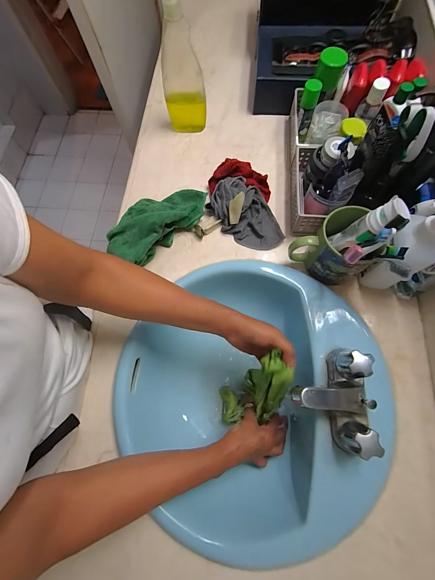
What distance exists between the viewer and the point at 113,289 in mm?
320

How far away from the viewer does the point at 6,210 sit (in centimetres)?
20.5

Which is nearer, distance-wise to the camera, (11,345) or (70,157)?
(11,345)

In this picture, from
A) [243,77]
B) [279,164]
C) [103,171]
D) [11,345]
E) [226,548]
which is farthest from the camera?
[103,171]

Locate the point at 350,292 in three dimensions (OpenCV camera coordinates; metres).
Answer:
(0.255, 0.005, 0.483)

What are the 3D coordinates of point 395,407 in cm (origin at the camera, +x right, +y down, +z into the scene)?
(30.1, 19.9, 42.8)

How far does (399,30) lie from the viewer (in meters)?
0.571

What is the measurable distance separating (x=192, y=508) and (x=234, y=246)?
46.2 cm

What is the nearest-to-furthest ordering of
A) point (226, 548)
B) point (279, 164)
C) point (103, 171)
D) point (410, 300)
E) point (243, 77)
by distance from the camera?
point (226, 548) < point (410, 300) < point (279, 164) < point (243, 77) < point (103, 171)

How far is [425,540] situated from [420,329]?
311 mm

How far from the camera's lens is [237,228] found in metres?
0.516

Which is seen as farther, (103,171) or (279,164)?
(103,171)

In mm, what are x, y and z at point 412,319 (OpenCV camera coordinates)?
(360, 54, 465)

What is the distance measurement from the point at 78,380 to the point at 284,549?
375 millimetres

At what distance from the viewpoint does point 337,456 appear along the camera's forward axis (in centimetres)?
38.2

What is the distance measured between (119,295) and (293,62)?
0.693 m

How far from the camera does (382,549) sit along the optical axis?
36.3 cm

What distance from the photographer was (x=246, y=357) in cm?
54.7

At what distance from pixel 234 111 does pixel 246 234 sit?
0.365 m

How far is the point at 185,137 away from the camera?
0.627 m

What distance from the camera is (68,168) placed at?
171.6 centimetres

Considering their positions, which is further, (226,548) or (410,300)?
(410,300)

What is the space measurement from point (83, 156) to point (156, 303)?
190.3 cm
